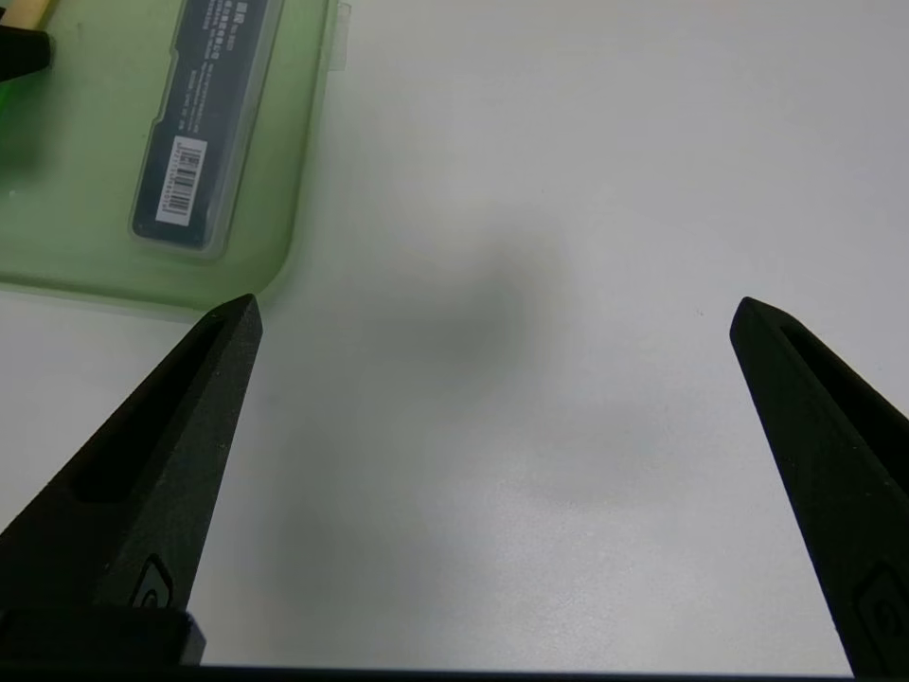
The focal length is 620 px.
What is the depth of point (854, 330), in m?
0.249
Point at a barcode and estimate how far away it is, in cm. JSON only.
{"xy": [181, 183], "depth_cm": 23.7}
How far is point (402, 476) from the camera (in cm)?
24.6
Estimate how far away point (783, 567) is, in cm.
24.2
